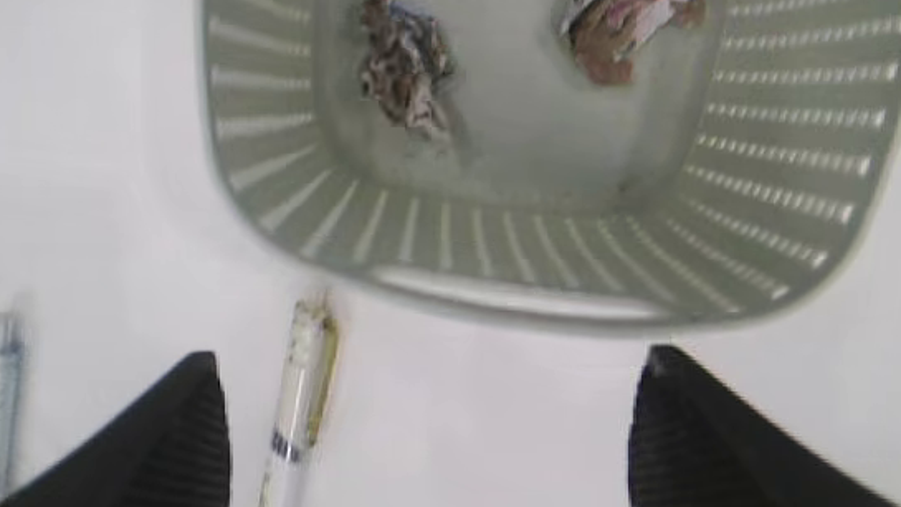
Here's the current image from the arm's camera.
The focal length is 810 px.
gripper to the yellow pen at (285, 458): go left or go right?
left
Tell me the distance from the viewpoint to the yellow pen at (285, 458). (in cm)
26.2
How far vertically does the yellow pen at (285, 458) sit from the gripper's forward line, in the gripper's own frame? (in cm)
11.0 down
